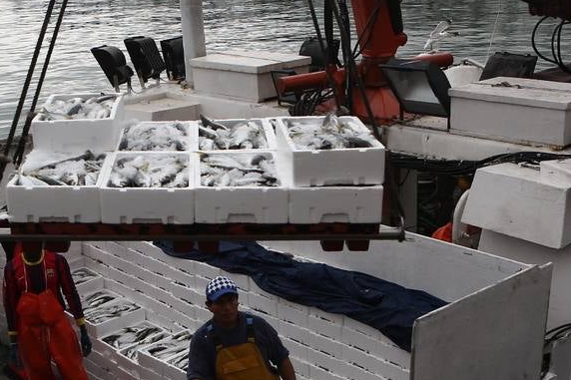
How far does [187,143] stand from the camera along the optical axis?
160 inches

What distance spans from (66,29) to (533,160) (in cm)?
3969

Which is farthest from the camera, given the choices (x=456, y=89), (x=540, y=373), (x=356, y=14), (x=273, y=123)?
(x=356, y=14)

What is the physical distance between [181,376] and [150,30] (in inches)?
1377

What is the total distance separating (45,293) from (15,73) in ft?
92.2

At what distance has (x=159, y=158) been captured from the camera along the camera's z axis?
12.5 ft

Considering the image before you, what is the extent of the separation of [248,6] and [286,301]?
39838 millimetres

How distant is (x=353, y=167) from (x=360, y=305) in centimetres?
293

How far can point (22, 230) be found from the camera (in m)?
3.52

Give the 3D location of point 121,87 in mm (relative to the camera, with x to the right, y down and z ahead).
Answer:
(-2233, -1385, 11647)

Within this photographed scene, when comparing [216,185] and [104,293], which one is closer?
[216,185]

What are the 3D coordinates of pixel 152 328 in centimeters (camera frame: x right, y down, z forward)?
(-125, 130, 787)

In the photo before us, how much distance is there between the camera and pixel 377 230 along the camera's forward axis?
357 centimetres

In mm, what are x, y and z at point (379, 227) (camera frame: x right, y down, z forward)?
(389, 161, 3589)

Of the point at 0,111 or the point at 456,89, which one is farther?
the point at 0,111

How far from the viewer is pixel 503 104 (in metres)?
7.50

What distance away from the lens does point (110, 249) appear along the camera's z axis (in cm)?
874

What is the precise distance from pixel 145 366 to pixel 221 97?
4492 millimetres

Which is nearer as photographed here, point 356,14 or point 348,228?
point 348,228

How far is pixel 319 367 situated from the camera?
21.7 feet

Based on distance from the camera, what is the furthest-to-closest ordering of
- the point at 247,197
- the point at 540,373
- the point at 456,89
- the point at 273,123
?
the point at 456,89 → the point at 540,373 → the point at 273,123 → the point at 247,197

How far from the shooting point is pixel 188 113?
32.5ft

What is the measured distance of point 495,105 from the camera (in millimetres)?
7560
